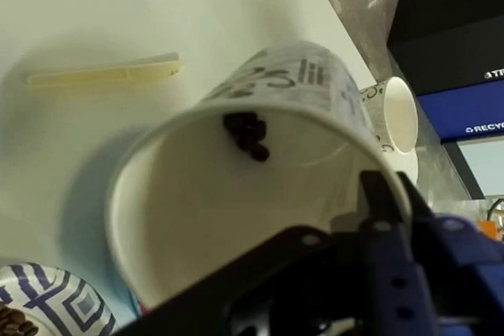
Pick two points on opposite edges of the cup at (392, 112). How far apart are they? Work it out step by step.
Physical span ≈ 8.6 cm
Edge pixels: (382, 82), (406, 153)
Span in the image = sqrt((406 - 382)^2 + (153 - 82)^2) = 75 px
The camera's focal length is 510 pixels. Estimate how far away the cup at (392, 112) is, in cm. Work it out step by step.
Distance = focal length * physical span / span in the image = 510 * 8.6 / 75 = 58.5 cm
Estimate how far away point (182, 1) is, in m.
0.476
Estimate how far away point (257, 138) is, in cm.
23.9
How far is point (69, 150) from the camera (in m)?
0.372
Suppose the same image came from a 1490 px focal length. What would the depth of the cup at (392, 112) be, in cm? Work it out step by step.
Distance = focal length * physical span / span in the image = 1490 * 8.6 / 75 = 170.9 cm
